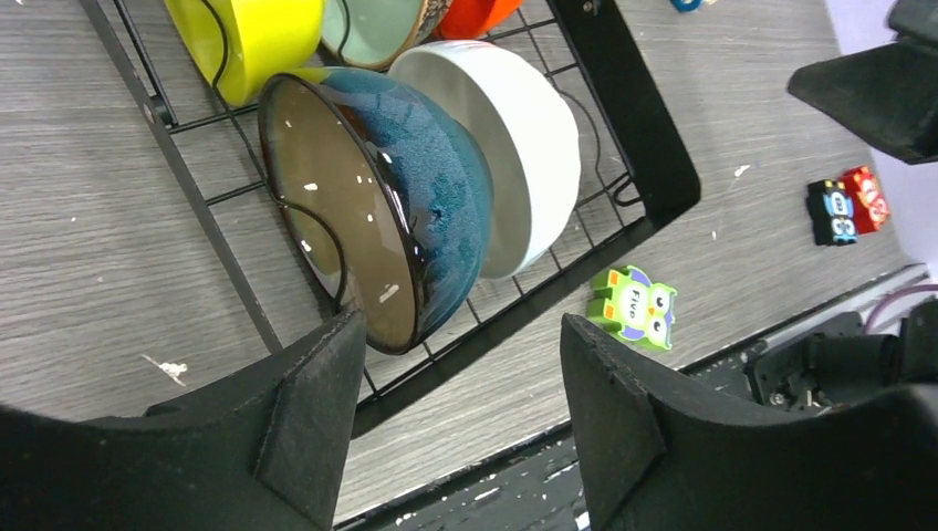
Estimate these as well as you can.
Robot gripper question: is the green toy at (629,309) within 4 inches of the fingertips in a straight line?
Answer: No
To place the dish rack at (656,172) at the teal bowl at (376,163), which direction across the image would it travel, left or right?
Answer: Left
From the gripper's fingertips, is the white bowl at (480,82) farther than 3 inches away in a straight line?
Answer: Yes
